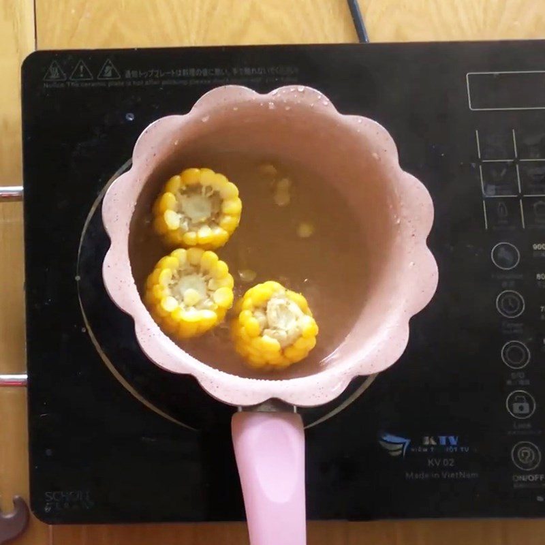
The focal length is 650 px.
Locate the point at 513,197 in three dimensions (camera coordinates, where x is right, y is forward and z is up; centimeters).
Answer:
(21, 56, 6)

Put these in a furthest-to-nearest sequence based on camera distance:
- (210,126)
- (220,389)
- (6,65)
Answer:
(6,65), (210,126), (220,389)

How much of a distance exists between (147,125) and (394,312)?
0.89ft

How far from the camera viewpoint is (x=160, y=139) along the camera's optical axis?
1.46ft

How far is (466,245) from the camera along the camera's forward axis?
554mm

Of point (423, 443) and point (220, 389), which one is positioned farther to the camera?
point (423, 443)

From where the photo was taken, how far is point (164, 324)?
47 cm

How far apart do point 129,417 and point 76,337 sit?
3.1 inches

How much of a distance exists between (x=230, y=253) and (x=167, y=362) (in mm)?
161

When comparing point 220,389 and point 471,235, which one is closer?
point 220,389

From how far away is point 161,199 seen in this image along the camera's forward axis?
0.49 metres

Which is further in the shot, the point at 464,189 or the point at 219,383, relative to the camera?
the point at 464,189

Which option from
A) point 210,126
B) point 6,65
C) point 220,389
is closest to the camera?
point 220,389

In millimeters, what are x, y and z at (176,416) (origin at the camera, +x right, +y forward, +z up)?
(-78, 522, -116)

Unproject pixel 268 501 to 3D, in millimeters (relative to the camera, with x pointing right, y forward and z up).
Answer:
(-3, 394, -139)

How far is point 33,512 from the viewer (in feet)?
1.68

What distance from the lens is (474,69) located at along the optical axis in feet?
1.90

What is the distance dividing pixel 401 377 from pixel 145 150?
27cm

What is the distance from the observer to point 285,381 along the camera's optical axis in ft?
1.40

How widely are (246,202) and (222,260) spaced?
56 mm

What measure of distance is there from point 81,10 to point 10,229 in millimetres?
215

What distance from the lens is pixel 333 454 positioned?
524 mm

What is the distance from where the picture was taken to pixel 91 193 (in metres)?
0.55
